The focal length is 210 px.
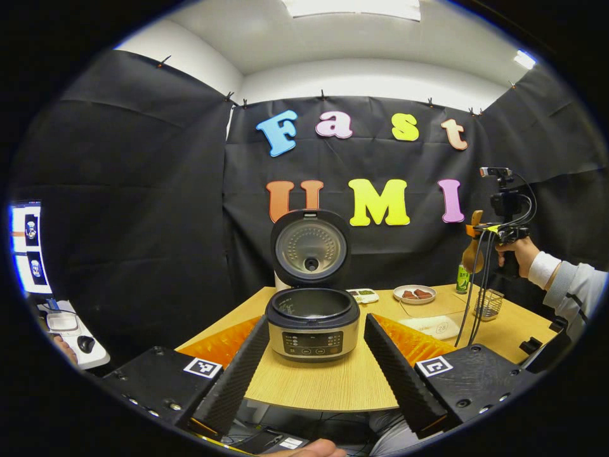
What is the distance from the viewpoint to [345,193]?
3.420 feet

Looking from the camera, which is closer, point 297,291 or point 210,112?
point 297,291

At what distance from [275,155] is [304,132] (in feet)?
0.763

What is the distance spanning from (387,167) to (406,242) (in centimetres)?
47.9

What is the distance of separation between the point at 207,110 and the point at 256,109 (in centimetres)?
37.4

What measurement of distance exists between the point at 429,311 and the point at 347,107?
1.315 m

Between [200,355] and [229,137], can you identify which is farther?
[229,137]

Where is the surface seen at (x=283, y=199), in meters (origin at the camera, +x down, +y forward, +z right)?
(-0.176, 1.078, -0.112)

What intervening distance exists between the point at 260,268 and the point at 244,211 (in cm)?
37.3

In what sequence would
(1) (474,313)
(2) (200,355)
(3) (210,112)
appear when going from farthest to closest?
(3) (210,112) > (1) (474,313) > (2) (200,355)

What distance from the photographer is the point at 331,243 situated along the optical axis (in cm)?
55.3

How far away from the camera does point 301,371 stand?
1.136 feet

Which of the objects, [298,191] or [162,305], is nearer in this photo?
[162,305]

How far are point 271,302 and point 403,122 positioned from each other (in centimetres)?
125.4

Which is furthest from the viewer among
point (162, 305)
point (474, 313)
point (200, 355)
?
point (162, 305)

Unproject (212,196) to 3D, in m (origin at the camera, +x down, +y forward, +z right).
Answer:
(-0.198, 1.019, -0.504)

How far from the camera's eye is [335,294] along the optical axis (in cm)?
53.4

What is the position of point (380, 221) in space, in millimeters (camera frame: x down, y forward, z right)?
(-40, 1009, 400)

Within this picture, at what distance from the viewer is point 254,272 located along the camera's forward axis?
3.587 ft

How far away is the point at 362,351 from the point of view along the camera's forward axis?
1.330 feet

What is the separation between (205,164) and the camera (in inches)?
37.72

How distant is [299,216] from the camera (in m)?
0.521

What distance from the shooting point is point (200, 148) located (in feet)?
2.994
